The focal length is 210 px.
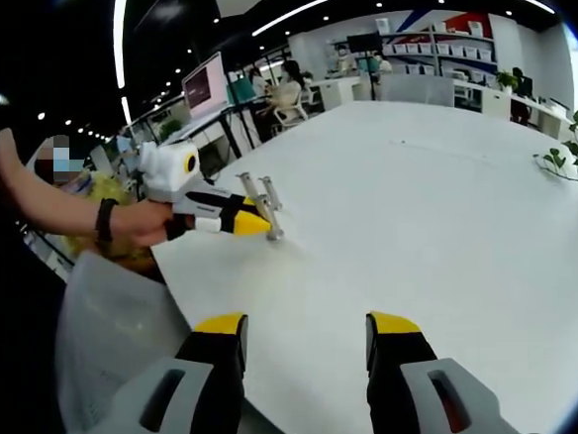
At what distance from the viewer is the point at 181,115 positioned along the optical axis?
4125 millimetres

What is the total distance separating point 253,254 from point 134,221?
0.599 feet

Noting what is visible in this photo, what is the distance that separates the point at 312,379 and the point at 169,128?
3402 millimetres

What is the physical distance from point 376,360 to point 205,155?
8.951 ft

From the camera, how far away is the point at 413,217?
0.858ft

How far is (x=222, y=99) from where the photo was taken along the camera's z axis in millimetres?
700

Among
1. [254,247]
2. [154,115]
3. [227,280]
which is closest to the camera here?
[227,280]

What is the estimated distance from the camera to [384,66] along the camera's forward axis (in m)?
3.045

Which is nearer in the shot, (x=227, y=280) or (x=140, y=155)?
(x=140, y=155)

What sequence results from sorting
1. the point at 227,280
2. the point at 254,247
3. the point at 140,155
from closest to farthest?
the point at 140,155 < the point at 227,280 < the point at 254,247

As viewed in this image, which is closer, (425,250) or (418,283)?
(418,283)

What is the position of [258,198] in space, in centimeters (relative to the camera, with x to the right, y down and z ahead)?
(-3.8, -2.3, 26.2)

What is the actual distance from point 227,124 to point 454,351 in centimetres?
108.0

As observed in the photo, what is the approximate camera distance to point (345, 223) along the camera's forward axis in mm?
296

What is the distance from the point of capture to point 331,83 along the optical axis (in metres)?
2.868

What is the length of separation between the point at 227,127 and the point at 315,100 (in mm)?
3074

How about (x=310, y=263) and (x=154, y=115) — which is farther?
(x=154, y=115)

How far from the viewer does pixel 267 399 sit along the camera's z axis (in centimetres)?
13.9

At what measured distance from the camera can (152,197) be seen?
233mm

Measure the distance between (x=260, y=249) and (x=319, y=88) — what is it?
12.231 feet

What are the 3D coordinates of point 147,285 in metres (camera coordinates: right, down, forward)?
(-0.242, 0.114, 0.284)

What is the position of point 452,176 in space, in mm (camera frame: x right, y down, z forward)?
(305, -79, 301)

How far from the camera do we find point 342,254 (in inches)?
10.02
